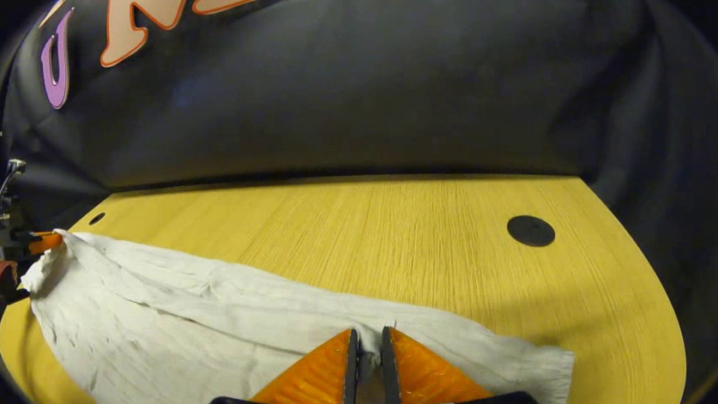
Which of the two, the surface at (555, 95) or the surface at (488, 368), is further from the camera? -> The surface at (555, 95).
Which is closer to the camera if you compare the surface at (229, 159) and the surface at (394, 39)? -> The surface at (394, 39).
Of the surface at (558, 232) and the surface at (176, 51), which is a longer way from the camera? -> The surface at (176, 51).
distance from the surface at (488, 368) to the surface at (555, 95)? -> 384 mm.
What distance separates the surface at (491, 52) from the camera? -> 278 mm.
